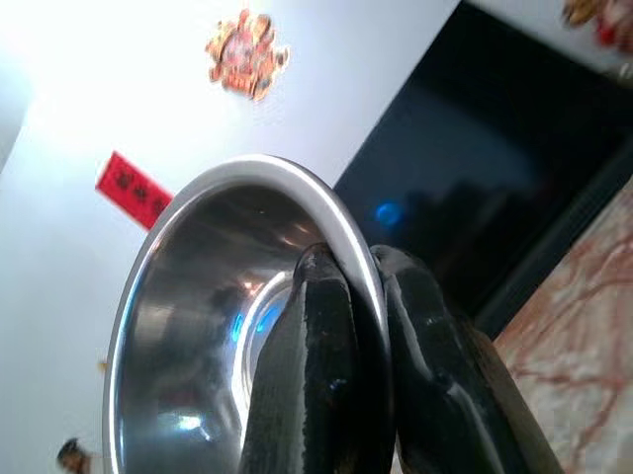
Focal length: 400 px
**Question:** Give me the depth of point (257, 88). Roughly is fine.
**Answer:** 1.32m

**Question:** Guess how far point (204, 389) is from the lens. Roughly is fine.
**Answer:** 0.15m

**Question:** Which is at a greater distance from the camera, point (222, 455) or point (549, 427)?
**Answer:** point (549, 427)

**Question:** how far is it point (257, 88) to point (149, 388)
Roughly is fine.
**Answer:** 1.31m

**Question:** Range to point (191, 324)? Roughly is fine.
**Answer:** 0.15m

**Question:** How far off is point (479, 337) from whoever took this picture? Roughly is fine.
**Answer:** 0.06m

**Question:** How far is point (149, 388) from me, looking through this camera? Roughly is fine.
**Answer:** 0.14m

